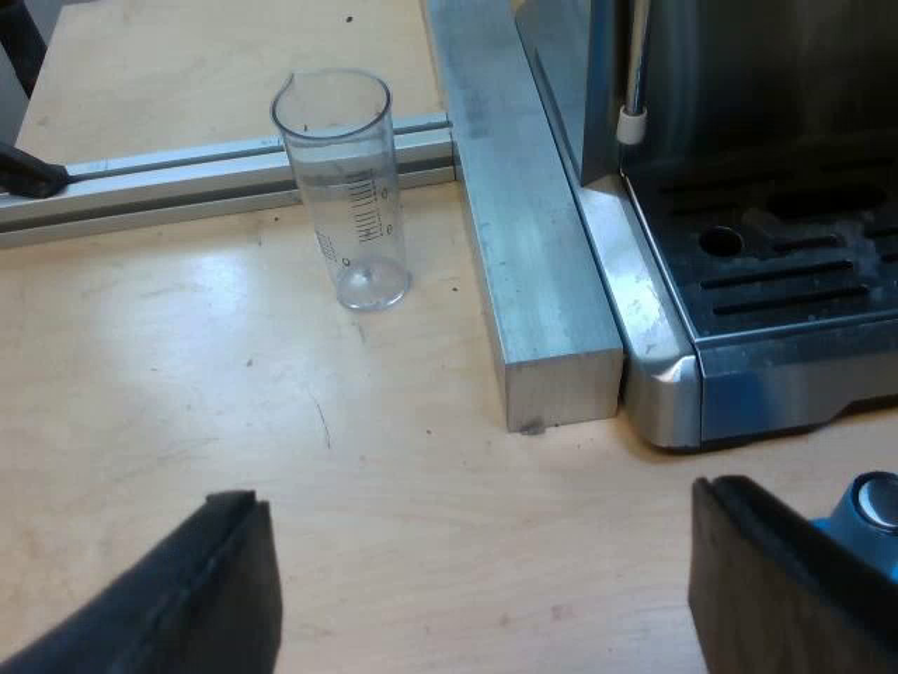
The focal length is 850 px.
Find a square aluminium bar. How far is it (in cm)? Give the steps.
Pixel: (526, 267)
Edges: (467, 219), (572, 198)
Size in pixels = √((572 - 467)² + (219 - 198)²) = 107 px
Real size ≈ 5.2 cm
Depth = focal length × real size / size in pixels = 850 × 5.2 / 107 = 41.3 cm
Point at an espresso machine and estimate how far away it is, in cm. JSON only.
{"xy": [758, 211], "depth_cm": 39.3}
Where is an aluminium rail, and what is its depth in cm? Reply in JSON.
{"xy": [169, 183], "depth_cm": 48.1}
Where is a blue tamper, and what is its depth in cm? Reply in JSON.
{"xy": [867, 509], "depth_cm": 28.2}
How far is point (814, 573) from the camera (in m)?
0.088
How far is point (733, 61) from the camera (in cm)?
38.3
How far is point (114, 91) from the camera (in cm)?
59.5
